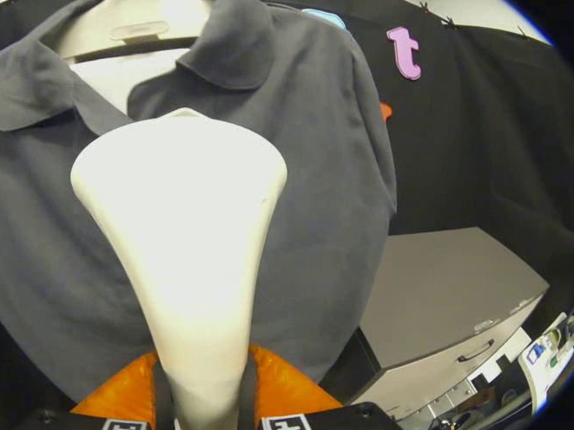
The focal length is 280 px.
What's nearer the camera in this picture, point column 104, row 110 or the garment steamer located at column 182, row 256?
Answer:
garment steamer located at column 182, row 256
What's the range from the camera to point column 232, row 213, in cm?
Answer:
11.3
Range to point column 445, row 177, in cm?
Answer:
136.4
